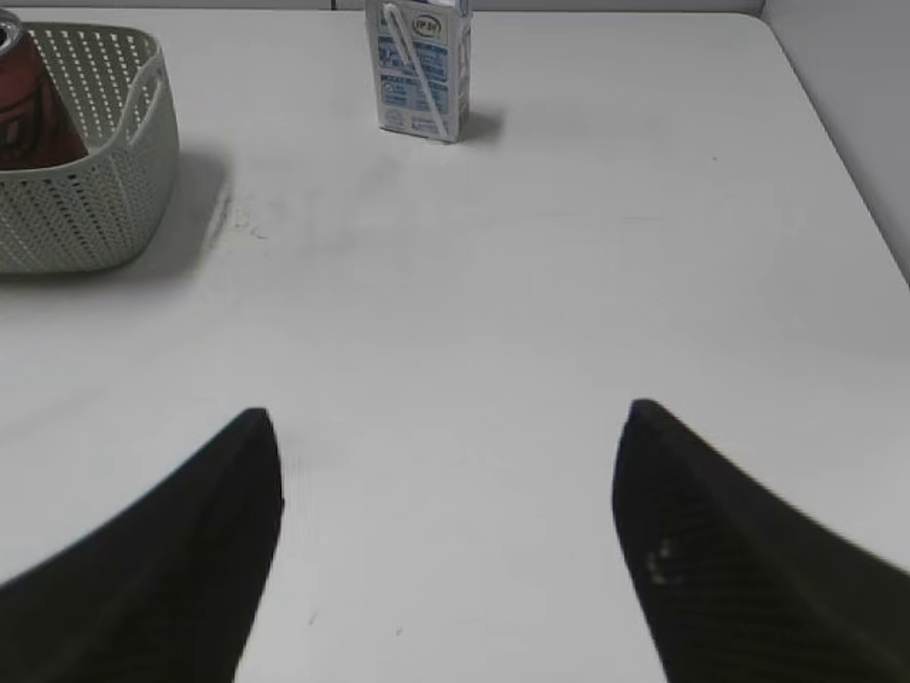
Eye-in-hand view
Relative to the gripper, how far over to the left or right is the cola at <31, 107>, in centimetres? 21.9 cm to the left.
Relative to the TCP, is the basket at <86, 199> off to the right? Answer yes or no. no
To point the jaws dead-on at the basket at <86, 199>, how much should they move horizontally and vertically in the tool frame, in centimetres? Move the gripper 19.7 cm to the left and 2.9 cm down.
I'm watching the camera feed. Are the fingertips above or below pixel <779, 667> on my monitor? In the picture, the fingertips are above pixel <779, 667>.
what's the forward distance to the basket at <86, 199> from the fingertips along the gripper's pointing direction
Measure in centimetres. Looks like 28.6 cm.
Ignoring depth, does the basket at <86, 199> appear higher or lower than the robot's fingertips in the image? In the image, the basket at <86, 199> appears higher than the robot's fingertips.
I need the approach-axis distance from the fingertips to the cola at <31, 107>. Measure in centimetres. It's 29.6 cm.
